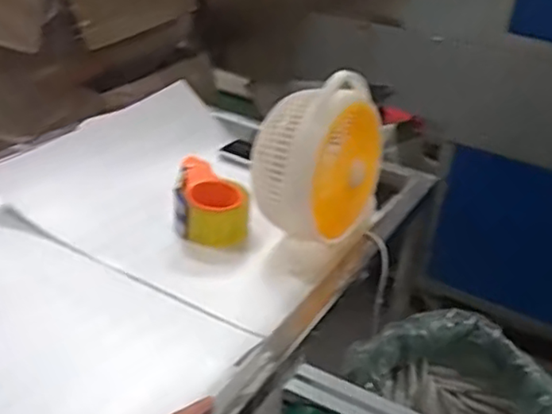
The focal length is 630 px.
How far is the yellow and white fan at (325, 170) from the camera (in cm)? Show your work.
Opposite edges: (341, 69), (341, 249)
Physical size ~ 24.5 cm
Size in the image = 249 - 69 = 180 px
Distance = focal length * physical size / size in the image = 630 * 24.5 / 180 = 85.8 cm
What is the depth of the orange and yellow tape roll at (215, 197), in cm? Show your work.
Opposite edges: (206, 160), (206, 246)
Physical size ~ 12.6 cm
Size in the image = 246 - 160 = 86 px
Distance = focal length * physical size / size in the image = 630 * 12.6 / 86 = 92.3 cm
